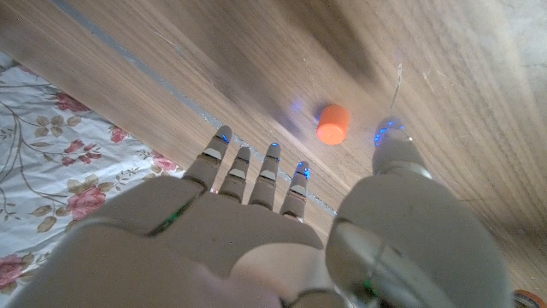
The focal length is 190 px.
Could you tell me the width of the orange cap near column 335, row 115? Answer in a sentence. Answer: The orange cap near column 335, row 115 measures 2.4 centimeters across.
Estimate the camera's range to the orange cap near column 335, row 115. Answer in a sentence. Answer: The orange cap near column 335, row 115 appears at a camera distance of 17.4 centimeters.
